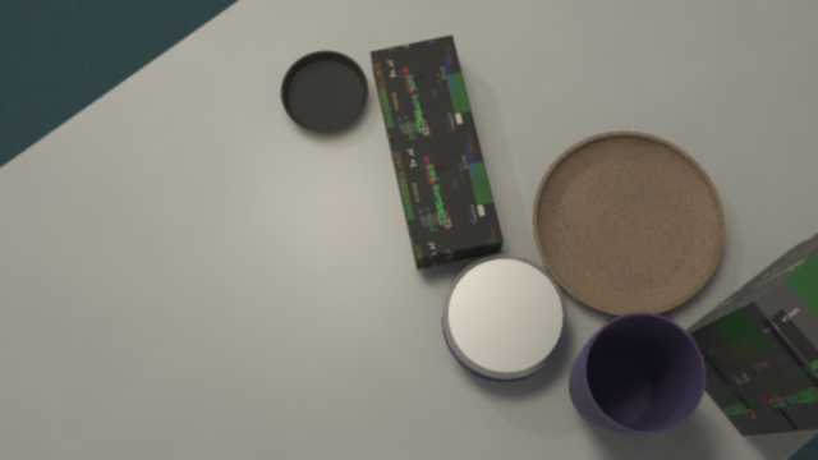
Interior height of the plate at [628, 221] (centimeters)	1.2 cm
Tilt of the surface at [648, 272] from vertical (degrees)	90°
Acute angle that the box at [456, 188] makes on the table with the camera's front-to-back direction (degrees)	8°
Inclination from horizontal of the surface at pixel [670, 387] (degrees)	86°
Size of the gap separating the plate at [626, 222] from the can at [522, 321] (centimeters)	0.4 cm
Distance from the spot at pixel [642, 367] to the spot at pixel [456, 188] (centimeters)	18.0 cm
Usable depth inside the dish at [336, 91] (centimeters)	0.8 cm
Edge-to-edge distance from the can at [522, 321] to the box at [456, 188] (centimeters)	0.7 cm
